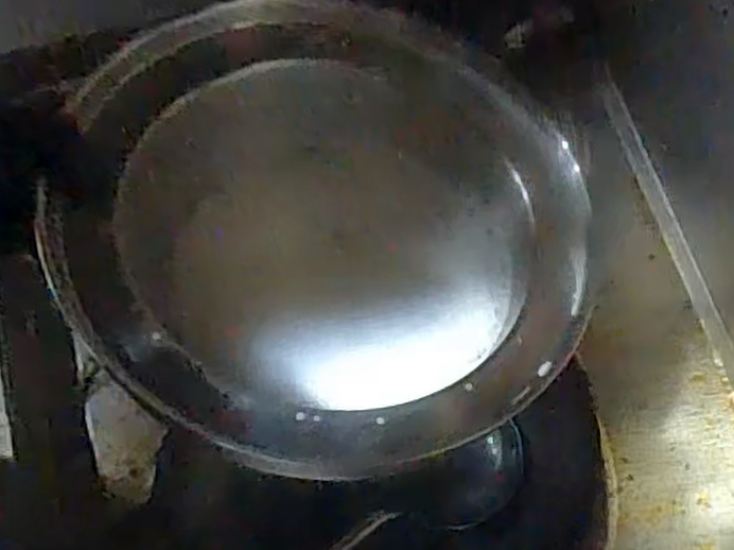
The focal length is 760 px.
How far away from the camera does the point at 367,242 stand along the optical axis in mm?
563

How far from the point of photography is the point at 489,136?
1.772ft

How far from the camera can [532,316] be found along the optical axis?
0.447 metres

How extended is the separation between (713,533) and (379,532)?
1.052 feet

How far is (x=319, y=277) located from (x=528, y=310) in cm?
17.0

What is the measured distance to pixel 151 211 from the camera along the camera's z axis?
0.549 metres

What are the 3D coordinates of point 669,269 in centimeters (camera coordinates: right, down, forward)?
(32.5, -0.9, 78.6)

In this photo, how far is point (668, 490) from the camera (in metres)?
0.682

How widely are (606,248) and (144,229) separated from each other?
1.601 ft

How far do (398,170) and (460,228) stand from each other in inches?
2.34

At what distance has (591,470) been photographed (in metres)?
0.604

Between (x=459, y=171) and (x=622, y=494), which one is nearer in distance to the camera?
(x=459, y=171)

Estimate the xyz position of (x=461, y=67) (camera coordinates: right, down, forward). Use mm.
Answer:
(66, -136, 530)

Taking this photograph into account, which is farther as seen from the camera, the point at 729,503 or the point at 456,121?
the point at 729,503

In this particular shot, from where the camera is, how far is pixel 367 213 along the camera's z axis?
22.23 inches

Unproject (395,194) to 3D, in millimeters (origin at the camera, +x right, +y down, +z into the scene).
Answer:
(23, -56, 562)

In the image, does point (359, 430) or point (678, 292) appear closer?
point (359, 430)

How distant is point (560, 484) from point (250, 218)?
0.323m

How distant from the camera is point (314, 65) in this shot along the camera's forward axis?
0.536 metres

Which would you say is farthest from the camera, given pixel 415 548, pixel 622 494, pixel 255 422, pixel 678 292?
pixel 678 292

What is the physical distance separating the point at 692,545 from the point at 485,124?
437mm

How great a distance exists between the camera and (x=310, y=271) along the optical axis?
22.11 inches

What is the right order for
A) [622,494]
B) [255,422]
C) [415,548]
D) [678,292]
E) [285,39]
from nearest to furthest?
1. [255,422]
2. [285,39]
3. [415,548]
4. [622,494]
5. [678,292]
